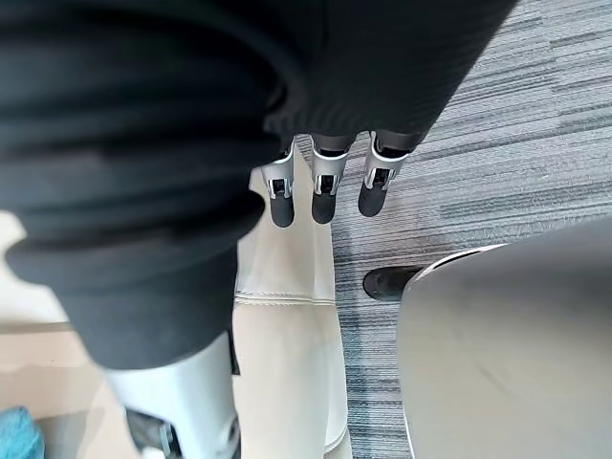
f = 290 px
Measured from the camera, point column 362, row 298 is 24in away.
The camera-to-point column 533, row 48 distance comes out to 22in.
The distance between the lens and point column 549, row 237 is 4in.
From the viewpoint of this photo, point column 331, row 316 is 22in away.
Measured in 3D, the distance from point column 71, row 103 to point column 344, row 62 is 2in.
